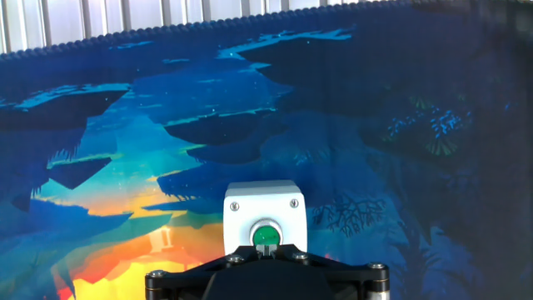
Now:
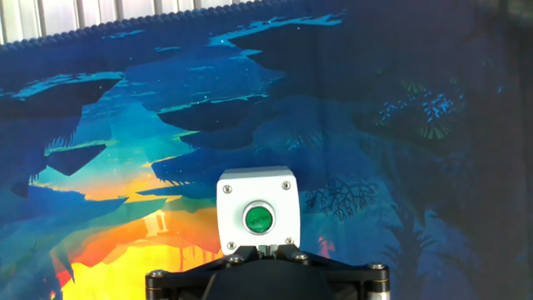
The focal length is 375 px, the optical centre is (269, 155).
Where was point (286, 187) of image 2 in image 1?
[293, 205]
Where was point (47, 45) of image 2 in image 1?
[51, 55]
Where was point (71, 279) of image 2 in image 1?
[72, 296]
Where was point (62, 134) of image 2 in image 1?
[65, 146]
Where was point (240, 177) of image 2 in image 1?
[247, 193]
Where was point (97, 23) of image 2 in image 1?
[104, 33]
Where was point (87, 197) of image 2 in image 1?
[90, 212]
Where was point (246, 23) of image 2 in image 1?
[255, 36]
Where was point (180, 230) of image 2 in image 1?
[185, 246]
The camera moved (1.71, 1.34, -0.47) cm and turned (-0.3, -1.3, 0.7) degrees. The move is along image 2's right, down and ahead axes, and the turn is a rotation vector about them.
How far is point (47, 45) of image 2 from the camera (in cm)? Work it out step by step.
In image 1: (51, 55)
Lens distortion: small
Corrected for the turn = (51, 55) rotated by (0.3, 1.3, -0.7) degrees = (61, 57)
Disparity in x = 61 - 47 = 14 px
Pixels from centre = 61 - 269 = -208 px
Depth = (focal length * move right - pixels from centre * move ahead) / disparity = (375 * 1.71 - (-208) * (-0.47)) / 14 = (641.25 - 97.76) / 14 = 543.49 / 14 = 38.8 cm
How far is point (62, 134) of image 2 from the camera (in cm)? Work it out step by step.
In image 1: (65, 146)
Lens distortion: small
Corrected for the turn = (65, 146) rotated by (0.3, 1.3, -0.7) degrees = (76, 147)
Disparity in x = 76 - 62 = 14 px
Pixels from centre = 76 - 269 = -193 px
Depth = (focal length * move right - pixels from centre * move ahead) / disparity = (375 * 1.71 - (-193) * (-0.47)) / 14 = (641.25 - 90.71) / 14 = 550.54 / 14 = 39.3 cm
